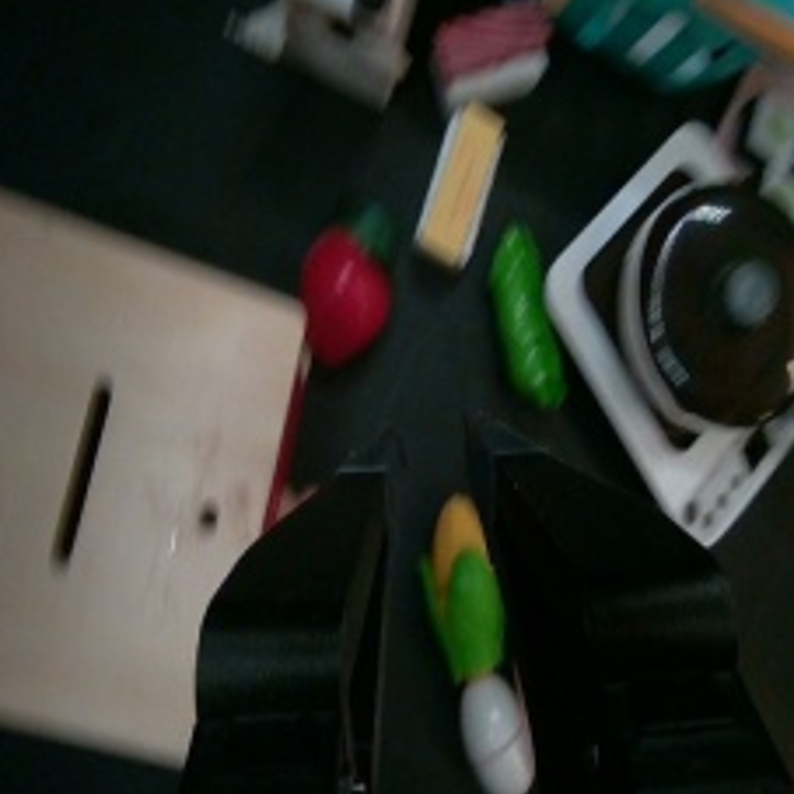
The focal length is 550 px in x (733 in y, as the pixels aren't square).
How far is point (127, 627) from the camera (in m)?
0.20
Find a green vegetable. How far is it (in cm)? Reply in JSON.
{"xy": [526, 316], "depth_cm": 33.4}
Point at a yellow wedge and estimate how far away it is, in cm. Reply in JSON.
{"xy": [463, 180], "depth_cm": 33.4}
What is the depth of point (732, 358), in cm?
29.3
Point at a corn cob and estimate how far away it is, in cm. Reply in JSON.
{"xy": [463, 592], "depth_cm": 29.4}
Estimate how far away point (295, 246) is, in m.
0.34
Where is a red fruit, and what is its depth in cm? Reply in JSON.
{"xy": [351, 292], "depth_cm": 29.6}
